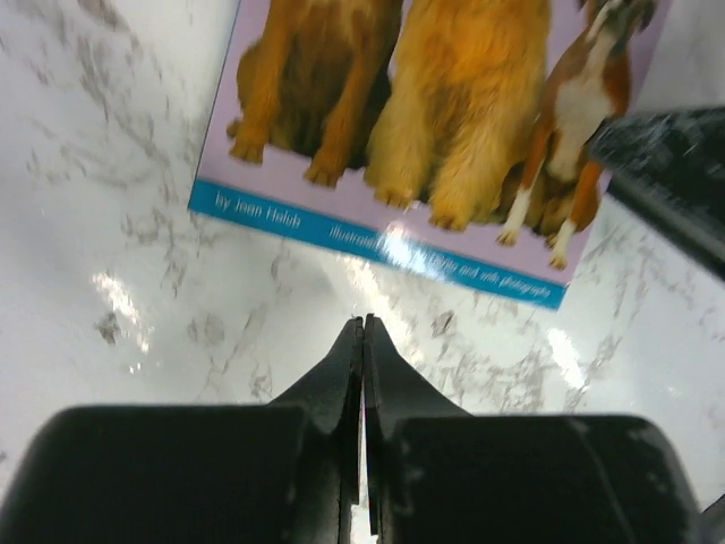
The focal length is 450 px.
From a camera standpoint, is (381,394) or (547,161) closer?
(381,394)

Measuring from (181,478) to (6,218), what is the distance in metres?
0.147

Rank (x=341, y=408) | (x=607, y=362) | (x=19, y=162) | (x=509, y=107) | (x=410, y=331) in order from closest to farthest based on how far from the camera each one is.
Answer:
(x=341, y=408) → (x=19, y=162) → (x=509, y=107) → (x=410, y=331) → (x=607, y=362)

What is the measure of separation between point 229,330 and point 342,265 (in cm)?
4.9

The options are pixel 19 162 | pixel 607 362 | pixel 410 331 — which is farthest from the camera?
pixel 607 362

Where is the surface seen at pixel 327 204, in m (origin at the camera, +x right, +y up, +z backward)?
(-0.015, 0.025, -0.158)

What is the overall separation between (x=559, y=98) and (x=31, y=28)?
17.4cm

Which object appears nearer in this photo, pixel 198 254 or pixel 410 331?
pixel 198 254

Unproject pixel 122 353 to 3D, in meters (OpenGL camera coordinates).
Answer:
(-0.087, -0.028, -0.155)

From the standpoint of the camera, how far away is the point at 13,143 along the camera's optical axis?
13.2 centimetres

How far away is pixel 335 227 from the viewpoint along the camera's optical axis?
0.161 metres

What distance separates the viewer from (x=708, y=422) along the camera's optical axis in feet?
0.875

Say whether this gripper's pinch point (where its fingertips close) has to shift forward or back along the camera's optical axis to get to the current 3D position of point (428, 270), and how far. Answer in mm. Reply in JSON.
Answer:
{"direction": "forward", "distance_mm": 24}

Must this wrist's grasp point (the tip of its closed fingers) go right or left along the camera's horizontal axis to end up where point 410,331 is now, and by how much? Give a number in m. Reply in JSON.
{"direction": "right", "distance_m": 0.019}

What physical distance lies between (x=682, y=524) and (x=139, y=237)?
0.514 feet

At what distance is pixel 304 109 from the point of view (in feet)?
0.488

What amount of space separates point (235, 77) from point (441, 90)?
7.1 cm

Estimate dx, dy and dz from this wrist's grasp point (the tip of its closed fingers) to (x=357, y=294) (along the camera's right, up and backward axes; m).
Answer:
(-0.003, 0.011, -0.028)

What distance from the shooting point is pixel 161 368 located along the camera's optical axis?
6.31 inches

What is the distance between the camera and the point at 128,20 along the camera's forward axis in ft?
0.438

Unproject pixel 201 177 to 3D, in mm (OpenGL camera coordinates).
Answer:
(-56, 32, -147)

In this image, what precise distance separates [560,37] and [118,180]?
164 millimetres

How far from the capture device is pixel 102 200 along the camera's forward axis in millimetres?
142

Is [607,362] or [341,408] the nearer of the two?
[341,408]

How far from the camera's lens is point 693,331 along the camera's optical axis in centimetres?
24.4

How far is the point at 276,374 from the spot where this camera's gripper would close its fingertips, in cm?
4.7

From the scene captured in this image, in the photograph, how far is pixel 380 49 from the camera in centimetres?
15.1
